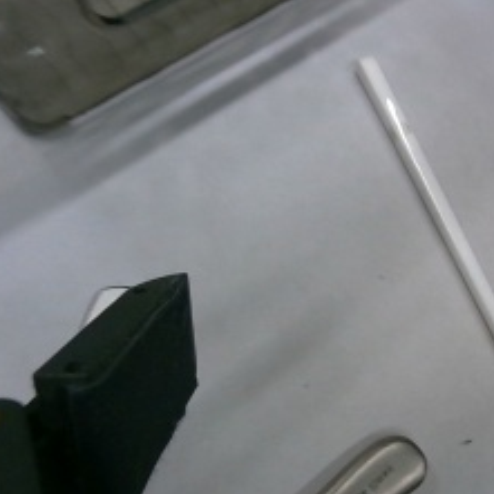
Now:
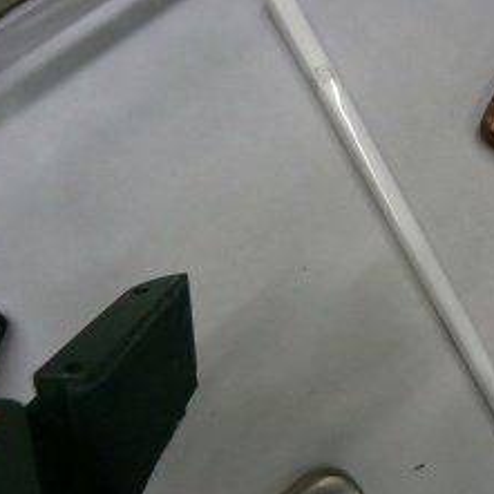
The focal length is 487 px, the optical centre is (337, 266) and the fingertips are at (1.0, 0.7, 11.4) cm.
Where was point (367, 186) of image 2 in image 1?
[431, 216]
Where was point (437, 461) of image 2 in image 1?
[481, 438]
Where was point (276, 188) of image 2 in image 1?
[361, 213]
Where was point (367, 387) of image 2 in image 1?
[428, 374]
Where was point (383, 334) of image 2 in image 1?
[441, 333]
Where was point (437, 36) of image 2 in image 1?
[486, 106]
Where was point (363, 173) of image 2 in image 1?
[428, 206]
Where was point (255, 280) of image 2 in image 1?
[343, 284]
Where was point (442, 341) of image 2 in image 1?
[487, 343]
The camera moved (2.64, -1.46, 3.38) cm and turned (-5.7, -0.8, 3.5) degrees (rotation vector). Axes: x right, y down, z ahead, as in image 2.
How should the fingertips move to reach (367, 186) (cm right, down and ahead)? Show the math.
Match in image 1: (431, 216)
Lens distortion: small
With the camera's turn undone = (431, 216) rotated by (5.7, 0.8, -3.5) degrees = (435, 160)
Parallax in x = 435 - 367 = 68 px
Pixels from centre = 435 - 337 = 98 px
Depth = (focal length * move right - pixels from centre * move ahead) / parallax = (487 * 2.64 - 98 * 3.38) / 68 = (1285.68 - 331.24) / 68 = 954.44 / 68 = 14.0 cm
Right of the camera = (x - centre x) * depth / focal length = (367 - 337) * 14.0 / 487 = 0.9 cm
Down from the camera = (y - centre y) * depth / focal length = (186 - 266) * 14.0 / 487 = -2.3 cm
Offset = (right, down, depth) - fingertips = (0.9, -2.3, 14.0) - (1.0, 0.7, 11.4) = (-0.1, -3.0, 2.6) cm
Is that point where the fingertips would close? no
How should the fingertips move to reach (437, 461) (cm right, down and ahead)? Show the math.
Match in image 1: (481, 438)
Lens distortion: small
With the camera's turn undone = (481, 438) rotated by (5.7, 0.8, -3.5) degrees = (493, 377)
Parallax in y = 377 - 461 = -84 px
Pixels from centre = 377 - 266 = 111 px
Depth = (focal length * move down - pixels from centre * move ahead) / parallax = (487 * (-1.46) - 111 * 3.38) / (-84) = (-711.02 - 375.18) / (-84) = -1086.2 / (-84) = 12.9 cm
Right of the camera = (x - centre x) * depth / focal length = (437 - 337) * 12.9 / 487 = 2.6 cm
Down from the camera = (y - centre y) * depth / focal length = (461 - 266) * 12.9 / 487 = 5.2 cm
Offset = (right, down, depth) - fingertips = (2.6, 5.2, 12.9) - (1.0, 0.7, 11.4) = (1.6, 4.5, 1.5) cm
Is that point where the fingertips would close? no
